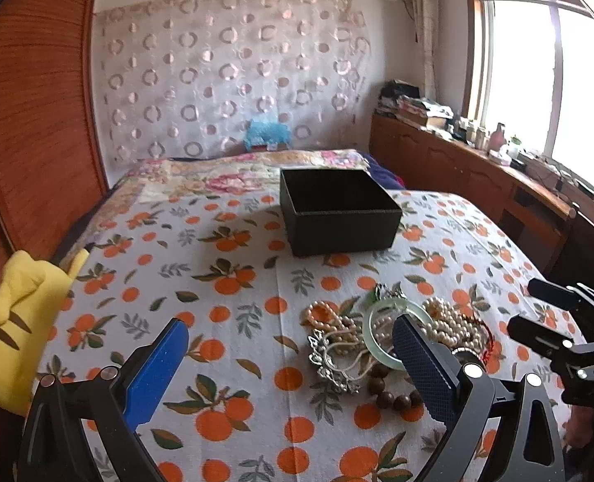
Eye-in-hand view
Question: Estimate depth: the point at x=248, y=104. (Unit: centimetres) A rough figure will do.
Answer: That's 186 cm.

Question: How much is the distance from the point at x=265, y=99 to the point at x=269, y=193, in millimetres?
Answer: Roughly 1846 mm in a straight line.

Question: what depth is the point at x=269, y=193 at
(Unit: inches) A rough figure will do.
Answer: Estimated at 16 in.

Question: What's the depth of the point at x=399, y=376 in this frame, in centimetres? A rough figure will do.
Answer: Roughly 17 cm.

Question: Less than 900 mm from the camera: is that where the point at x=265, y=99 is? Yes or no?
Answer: no

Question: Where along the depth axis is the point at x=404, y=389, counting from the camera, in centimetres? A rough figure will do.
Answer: 16 cm or so.

